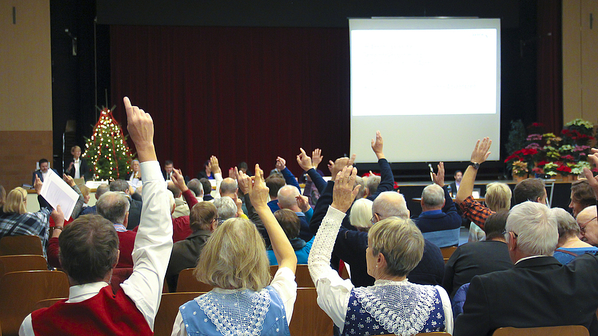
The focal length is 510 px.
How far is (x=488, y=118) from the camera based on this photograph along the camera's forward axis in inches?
419

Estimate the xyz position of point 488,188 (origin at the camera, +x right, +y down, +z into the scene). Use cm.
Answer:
(131, 14, 353)

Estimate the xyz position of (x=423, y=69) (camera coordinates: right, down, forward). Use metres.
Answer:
(2.53, -2.01, 10.39)

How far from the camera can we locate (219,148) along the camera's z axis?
12.6 m

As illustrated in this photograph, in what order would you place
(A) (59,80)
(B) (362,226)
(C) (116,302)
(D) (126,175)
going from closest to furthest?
(C) (116,302), (B) (362,226), (D) (126,175), (A) (59,80)

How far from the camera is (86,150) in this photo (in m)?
9.04

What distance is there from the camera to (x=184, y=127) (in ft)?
40.9

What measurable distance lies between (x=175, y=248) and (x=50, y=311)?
1547 mm

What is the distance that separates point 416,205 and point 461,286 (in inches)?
280

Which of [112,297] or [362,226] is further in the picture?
[362,226]

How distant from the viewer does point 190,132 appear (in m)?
12.4

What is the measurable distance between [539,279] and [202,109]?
37.3 ft

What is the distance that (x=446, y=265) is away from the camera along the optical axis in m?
2.52

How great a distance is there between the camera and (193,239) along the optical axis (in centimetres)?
299

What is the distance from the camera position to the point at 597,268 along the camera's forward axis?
180 centimetres

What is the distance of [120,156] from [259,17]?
4.70 metres

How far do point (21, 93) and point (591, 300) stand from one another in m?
11.2

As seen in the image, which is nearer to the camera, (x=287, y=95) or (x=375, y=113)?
(x=375, y=113)

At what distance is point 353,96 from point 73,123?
20.7ft

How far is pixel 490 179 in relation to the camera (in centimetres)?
1214

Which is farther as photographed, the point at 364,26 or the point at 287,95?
the point at 287,95

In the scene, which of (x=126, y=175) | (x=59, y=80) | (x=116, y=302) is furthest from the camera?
(x=59, y=80)

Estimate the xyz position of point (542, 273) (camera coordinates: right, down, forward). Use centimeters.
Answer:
(82, 36, 173)
